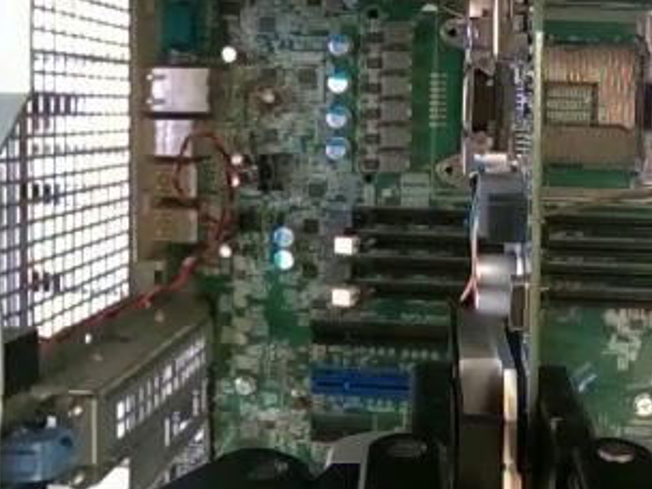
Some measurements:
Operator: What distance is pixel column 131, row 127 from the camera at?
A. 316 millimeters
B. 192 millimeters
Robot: A.
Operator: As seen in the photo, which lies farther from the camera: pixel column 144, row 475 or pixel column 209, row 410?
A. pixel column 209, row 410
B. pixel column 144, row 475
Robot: A.
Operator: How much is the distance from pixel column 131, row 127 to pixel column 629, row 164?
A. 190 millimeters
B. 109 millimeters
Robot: A.
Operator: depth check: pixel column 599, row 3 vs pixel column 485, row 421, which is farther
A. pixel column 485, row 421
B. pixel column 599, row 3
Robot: B.
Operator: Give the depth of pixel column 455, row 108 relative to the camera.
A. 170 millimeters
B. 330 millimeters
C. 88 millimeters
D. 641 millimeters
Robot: B.
